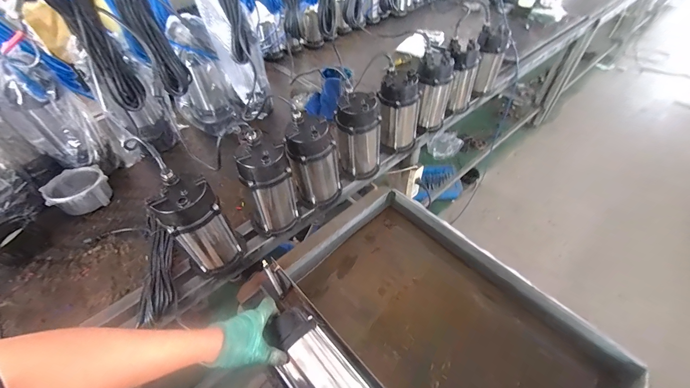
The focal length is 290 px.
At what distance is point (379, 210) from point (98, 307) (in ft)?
2.599

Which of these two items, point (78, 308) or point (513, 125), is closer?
point (78, 308)

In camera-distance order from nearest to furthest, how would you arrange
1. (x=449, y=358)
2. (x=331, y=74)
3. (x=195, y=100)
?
(x=449, y=358) → (x=195, y=100) → (x=331, y=74)

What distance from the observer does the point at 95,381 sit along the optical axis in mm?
342

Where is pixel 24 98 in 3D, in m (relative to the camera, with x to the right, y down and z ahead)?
(-0.871, -0.259, 0.788)

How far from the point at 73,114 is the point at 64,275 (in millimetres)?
480

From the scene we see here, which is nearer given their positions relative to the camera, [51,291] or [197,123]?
[51,291]

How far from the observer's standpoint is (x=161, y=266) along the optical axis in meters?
0.721

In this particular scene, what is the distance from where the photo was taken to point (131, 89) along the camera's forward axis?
757 millimetres

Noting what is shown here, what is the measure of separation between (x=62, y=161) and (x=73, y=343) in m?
0.928

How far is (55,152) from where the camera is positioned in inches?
37.27

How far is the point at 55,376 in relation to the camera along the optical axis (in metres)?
0.313

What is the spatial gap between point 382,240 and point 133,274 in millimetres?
763

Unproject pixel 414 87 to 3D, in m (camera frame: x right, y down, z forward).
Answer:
(0.218, -0.333, 0.907)

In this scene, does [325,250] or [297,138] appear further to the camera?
[325,250]

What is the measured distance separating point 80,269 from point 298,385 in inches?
27.79

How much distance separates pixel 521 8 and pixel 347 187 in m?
2.056

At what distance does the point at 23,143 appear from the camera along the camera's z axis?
0.885m

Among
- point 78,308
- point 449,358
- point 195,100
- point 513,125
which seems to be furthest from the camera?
point 513,125

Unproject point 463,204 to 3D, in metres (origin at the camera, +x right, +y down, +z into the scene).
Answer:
(0.792, 0.071, 1.934)

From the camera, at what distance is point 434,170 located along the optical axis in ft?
7.093

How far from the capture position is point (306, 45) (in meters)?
1.751

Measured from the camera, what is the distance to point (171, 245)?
77.5 centimetres
